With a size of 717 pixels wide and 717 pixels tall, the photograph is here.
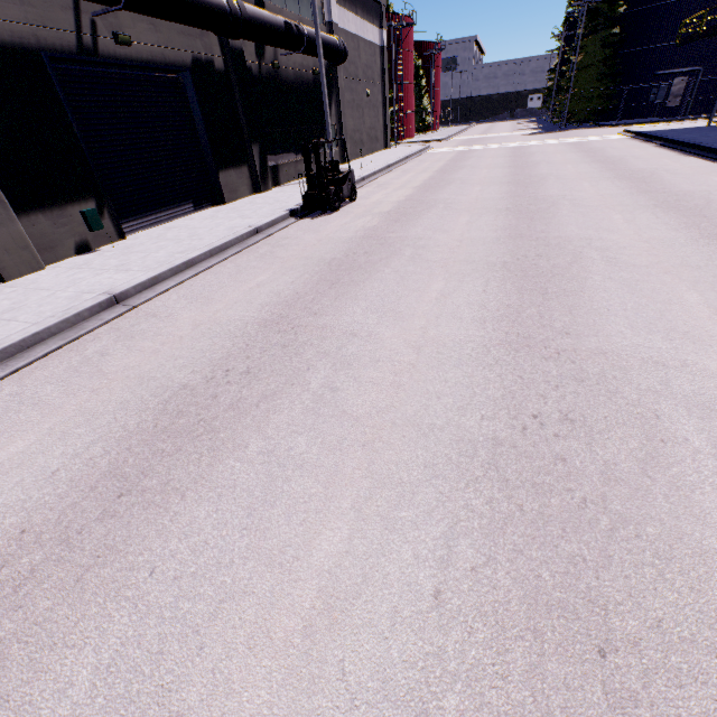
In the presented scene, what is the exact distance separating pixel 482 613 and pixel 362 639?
2.49 feet

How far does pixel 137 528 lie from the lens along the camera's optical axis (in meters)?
2.95

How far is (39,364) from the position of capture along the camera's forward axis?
214 inches

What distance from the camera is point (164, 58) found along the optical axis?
38.2 ft

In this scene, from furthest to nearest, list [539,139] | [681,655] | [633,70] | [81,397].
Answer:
[633,70], [539,139], [81,397], [681,655]

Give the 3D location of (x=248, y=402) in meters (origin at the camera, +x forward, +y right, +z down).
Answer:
(4.20, -1.29, 0.52)

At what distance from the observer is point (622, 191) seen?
1159 cm

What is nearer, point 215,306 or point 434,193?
point 215,306

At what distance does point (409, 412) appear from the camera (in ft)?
12.5

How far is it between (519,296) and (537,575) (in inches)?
178

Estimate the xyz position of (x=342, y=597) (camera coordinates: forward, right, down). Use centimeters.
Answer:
(238, -11, 159)

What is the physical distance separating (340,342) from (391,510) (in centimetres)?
277

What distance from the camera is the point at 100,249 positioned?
10.3m

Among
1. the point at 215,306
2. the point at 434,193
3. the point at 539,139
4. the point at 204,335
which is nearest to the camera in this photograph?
the point at 204,335

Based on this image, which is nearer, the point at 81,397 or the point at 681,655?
the point at 681,655

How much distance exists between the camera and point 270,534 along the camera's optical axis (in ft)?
9.18

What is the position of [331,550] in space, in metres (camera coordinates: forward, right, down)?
(2.65, -0.20, 1.42)

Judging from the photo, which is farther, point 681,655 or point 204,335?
point 204,335

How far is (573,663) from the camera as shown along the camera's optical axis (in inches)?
78.5

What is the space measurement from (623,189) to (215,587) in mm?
15125

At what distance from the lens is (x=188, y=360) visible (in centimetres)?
514

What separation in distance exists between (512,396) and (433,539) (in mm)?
1907

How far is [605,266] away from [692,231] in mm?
3101
